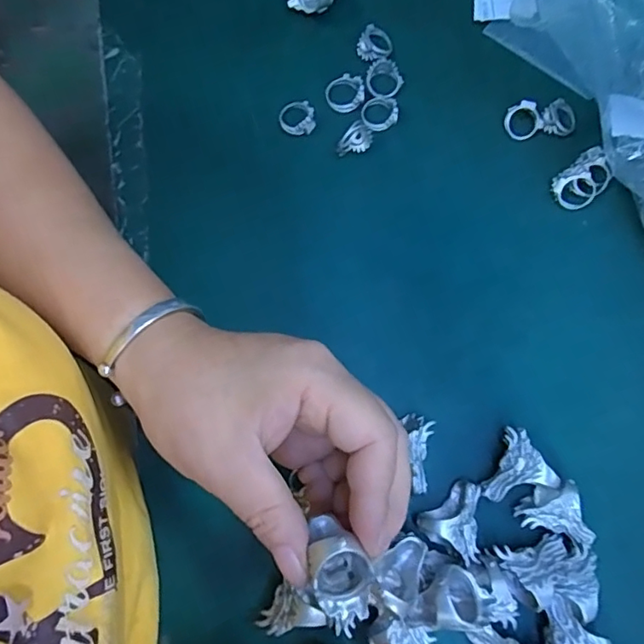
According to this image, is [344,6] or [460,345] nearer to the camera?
[460,345]

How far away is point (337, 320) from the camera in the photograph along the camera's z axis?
0.31m

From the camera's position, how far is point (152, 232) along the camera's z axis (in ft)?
1.05

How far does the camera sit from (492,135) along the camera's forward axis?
0.33 m

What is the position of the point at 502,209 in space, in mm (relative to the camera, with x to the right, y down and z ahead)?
(108, -67, 320)

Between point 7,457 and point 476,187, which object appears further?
point 476,187

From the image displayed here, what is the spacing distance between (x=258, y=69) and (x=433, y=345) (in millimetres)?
206

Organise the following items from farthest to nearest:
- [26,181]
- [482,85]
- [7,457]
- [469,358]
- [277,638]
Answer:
[482,85], [469,358], [277,638], [26,181], [7,457]

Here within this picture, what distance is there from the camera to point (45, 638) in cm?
17.9

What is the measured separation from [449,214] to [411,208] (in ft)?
0.08

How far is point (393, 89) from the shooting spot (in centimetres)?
33.1

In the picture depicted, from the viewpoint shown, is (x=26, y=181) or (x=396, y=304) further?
(x=396, y=304)

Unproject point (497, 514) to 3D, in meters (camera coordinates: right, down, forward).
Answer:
(0.094, 0.102, 0.285)

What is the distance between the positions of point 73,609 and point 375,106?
29.7 cm

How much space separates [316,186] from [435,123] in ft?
0.28

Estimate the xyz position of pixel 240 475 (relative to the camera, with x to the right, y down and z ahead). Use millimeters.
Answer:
(-29, 54, 190)

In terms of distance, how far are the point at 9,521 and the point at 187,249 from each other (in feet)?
0.60

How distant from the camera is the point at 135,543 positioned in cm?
25.2

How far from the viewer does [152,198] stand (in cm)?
32.2

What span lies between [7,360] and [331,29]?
0.921ft

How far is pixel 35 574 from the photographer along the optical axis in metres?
0.18

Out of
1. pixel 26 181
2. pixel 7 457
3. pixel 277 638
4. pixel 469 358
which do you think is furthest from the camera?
pixel 469 358

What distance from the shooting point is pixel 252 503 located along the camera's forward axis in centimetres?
19.2
